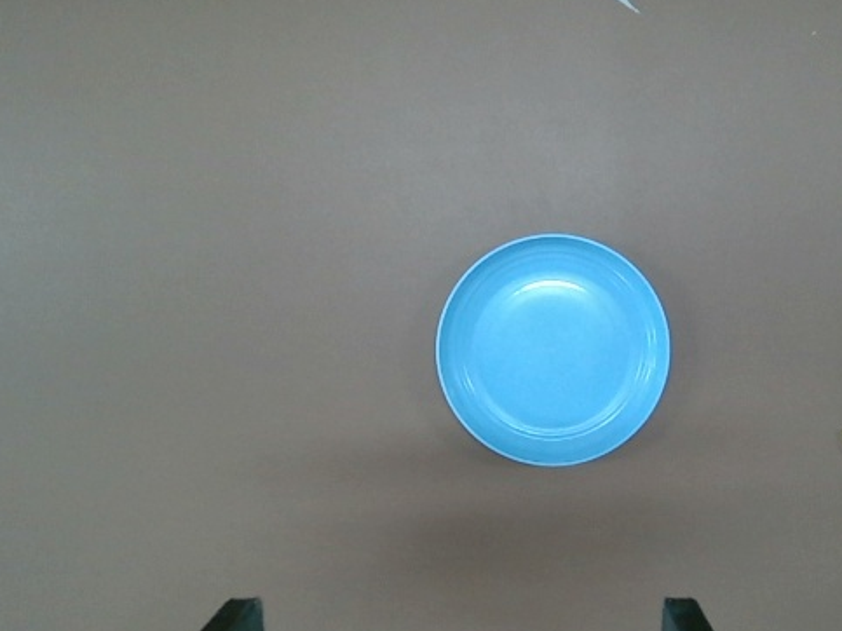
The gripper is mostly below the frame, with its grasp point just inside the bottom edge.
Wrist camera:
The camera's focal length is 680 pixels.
Q: the move, not forward, that aims the claw at the blue plate at x=555, y=328? Use a full sentence.
A: In the wrist camera view, aligning the jaws with the blue plate at x=555, y=328 takes a move of 0.051 m right and 0.051 m up.
Q: Would the hand remain short of the blue plate at x=555, y=328 following a 1 m forward move along its axis?
A: no
